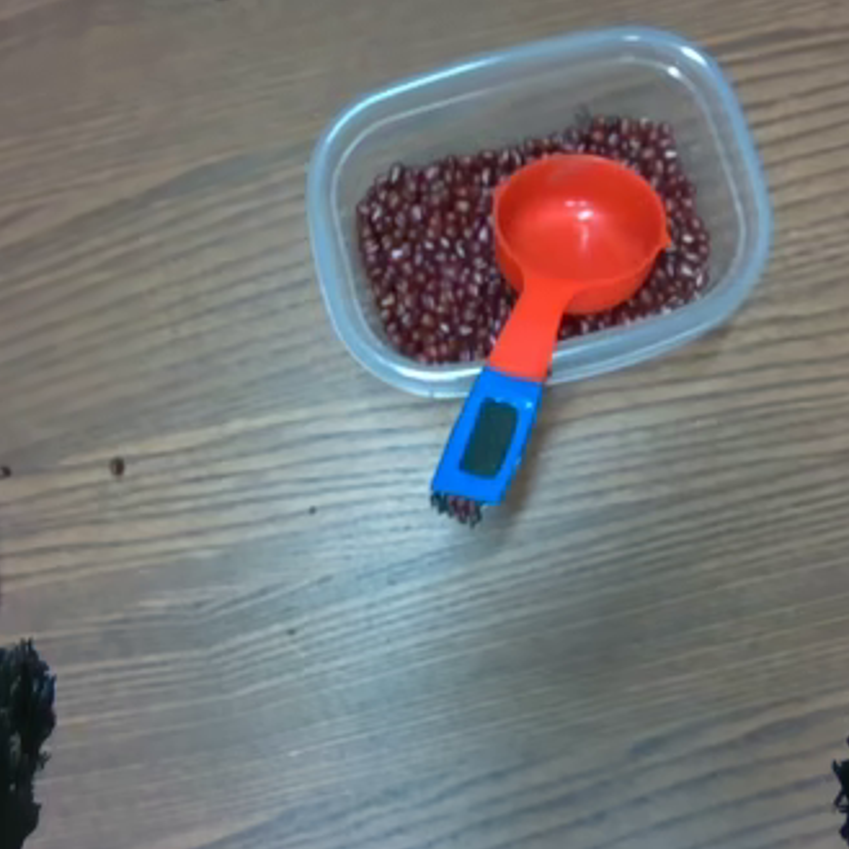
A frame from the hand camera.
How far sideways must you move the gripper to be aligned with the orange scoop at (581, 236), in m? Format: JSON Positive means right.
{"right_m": 0.046}
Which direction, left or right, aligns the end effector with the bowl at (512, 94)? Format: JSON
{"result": "right"}
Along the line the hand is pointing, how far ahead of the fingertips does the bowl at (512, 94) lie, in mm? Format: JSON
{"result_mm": 265}
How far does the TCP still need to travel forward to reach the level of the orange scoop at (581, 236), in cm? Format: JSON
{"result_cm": 25.9}
